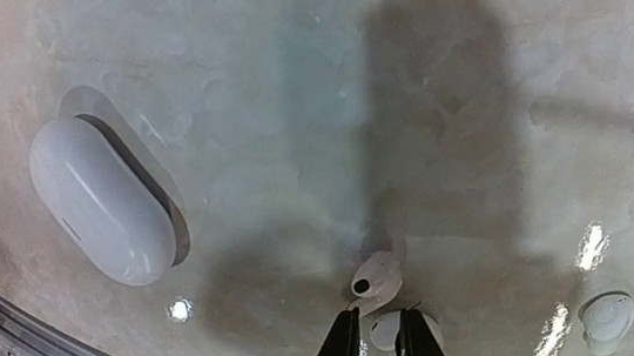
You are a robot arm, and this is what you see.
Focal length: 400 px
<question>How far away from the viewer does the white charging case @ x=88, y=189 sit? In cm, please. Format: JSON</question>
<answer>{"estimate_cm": 10.3}</answer>
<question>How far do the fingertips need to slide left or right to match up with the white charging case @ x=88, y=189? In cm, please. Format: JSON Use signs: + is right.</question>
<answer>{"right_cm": -9.1}</answer>
